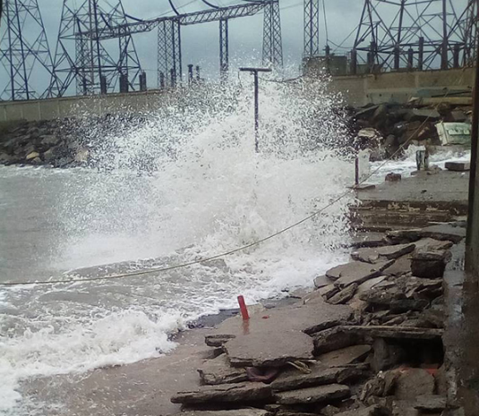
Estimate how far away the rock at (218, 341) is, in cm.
418.4
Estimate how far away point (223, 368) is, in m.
3.51
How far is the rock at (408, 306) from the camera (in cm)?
375.5
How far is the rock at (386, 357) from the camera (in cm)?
329.5
